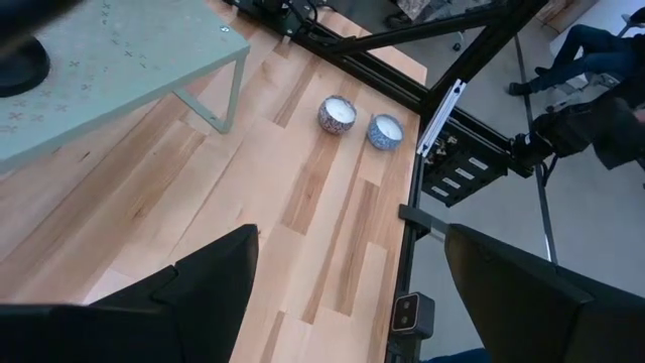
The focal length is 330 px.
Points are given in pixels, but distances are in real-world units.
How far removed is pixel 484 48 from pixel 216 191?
515 millimetres

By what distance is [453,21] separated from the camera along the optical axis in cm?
58.8

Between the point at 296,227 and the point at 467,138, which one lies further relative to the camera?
the point at 467,138

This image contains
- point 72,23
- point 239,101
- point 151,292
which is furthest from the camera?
point 239,101

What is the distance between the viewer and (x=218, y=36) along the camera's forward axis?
0.36 m

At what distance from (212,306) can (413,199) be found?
57.1 cm

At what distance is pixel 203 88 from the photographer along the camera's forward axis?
1.745 ft

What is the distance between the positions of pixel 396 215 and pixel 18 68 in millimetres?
521

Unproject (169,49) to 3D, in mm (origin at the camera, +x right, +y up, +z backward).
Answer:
(-151, 133, -316)

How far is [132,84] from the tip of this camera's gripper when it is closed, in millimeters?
267

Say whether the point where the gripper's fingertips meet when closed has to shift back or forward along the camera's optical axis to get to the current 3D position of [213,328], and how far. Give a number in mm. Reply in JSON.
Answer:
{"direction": "back", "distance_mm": 35}

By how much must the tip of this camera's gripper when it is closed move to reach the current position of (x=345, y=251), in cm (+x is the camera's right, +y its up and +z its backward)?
(2.1, -8.2, -40.1)

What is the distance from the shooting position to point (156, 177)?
0.44 metres

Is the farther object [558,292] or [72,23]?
[72,23]

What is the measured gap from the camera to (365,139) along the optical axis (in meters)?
0.67

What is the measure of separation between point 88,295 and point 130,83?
8.71 inches

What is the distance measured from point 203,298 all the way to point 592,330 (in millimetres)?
73

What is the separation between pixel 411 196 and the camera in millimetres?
618

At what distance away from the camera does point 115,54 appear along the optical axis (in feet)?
0.93

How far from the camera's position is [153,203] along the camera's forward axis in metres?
0.42

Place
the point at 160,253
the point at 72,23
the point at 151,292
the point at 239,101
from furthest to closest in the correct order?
the point at 239,101, the point at 160,253, the point at 72,23, the point at 151,292

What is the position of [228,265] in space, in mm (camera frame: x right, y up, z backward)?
(-24, -20, -81)

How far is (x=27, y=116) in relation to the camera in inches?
8.80

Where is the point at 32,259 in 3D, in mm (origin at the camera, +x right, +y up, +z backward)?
(-297, -74, -328)

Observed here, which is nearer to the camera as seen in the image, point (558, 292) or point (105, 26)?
point (558, 292)

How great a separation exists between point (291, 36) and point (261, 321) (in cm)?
54.1

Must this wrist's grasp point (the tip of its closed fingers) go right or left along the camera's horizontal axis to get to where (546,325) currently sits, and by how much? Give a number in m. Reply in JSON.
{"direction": "right", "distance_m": 0.035}
